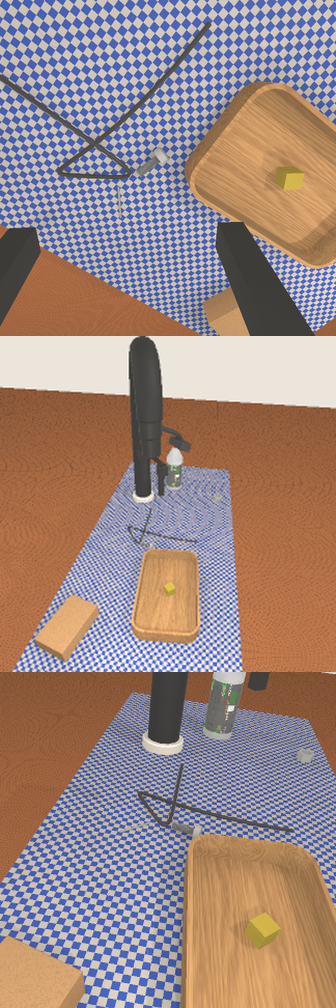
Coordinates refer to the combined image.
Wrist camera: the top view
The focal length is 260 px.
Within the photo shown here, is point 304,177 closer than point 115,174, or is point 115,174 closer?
point 115,174

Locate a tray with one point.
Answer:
(301,145)

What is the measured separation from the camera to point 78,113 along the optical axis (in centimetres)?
32.3

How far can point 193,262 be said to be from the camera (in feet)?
1.41

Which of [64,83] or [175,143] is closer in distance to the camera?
[64,83]

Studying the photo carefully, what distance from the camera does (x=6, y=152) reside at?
33.0 cm

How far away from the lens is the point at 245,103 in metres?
0.30

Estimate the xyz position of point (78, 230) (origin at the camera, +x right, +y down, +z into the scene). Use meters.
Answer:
(-0.138, 0.096, 0.385)

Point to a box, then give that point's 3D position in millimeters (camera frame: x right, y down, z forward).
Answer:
[225, 314], at (93, 238, 423)

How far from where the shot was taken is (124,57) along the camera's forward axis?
30.5 cm

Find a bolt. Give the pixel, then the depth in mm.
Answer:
[153,161], 341 mm

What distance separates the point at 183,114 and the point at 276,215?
21.7cm

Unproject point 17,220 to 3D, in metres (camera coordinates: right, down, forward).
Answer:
(-0.223, 0.077, 0.368)

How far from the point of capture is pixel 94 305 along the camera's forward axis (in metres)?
1.37

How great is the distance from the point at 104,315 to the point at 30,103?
56.30 inches

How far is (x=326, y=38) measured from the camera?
0.33 m

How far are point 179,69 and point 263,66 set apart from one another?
0.349 feet

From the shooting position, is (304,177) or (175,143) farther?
(304,177)

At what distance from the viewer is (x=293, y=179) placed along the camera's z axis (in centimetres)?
36.0

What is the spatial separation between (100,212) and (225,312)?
0.26 metres

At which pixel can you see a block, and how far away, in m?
(289, 177), 0.358 m
